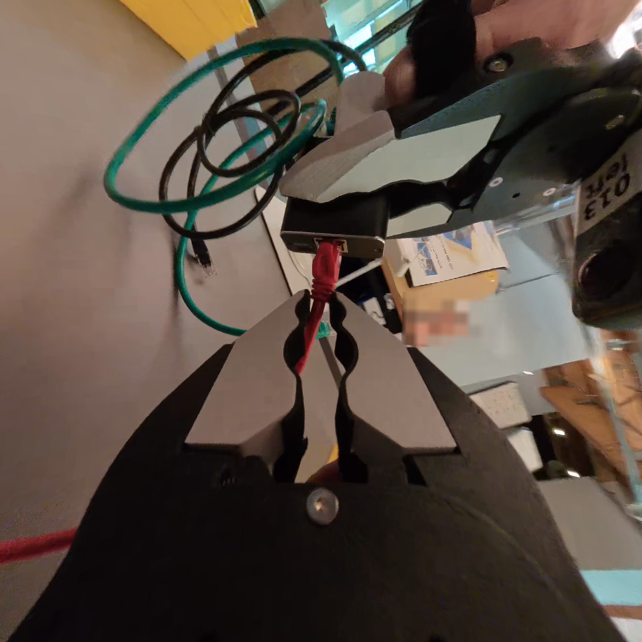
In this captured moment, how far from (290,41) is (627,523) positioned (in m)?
8.107

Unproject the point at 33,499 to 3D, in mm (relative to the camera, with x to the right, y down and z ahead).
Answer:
(-123, 76, 115)

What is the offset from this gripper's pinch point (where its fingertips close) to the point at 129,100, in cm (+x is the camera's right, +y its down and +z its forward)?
(-17.2, -18.4, 9.0)

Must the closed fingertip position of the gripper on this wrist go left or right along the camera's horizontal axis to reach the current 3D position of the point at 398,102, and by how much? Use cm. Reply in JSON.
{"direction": "right", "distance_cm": 3.3}

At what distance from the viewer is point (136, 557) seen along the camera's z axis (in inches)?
1.70

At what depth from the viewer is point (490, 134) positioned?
0.111 metres

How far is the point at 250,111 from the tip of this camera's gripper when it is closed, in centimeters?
13.5

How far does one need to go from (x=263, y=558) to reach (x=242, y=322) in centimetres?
25.8

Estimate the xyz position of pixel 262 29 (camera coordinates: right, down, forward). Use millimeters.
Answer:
(-575, -2869, 2655)

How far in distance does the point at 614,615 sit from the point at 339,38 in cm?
884.0

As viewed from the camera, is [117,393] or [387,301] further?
[387,301]

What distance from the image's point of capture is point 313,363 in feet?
1.369

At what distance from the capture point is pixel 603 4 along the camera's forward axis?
0.310 ft

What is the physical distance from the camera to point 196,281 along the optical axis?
245 mm

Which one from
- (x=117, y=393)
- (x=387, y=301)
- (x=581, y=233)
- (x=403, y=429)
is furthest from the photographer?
(x=387, y=301)

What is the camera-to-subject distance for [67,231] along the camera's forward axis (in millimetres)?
161

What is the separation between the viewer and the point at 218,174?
162mm

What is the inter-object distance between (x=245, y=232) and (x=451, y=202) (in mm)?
272

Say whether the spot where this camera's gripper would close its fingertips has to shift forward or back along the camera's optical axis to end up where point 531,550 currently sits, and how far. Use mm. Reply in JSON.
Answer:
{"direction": "back", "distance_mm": 105}

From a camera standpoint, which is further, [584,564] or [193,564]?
[584,564]

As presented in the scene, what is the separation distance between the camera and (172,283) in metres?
0.220

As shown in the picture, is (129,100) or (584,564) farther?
(584,564)

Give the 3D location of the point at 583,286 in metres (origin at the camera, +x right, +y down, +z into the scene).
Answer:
(0.119, -0.016, 0.123)

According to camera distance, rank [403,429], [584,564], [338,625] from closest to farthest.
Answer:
[338,625]
[403,429]
[584,564]

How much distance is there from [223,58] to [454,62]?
0.178m

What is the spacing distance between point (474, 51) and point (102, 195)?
228 millimetres

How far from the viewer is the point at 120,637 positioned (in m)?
0.036
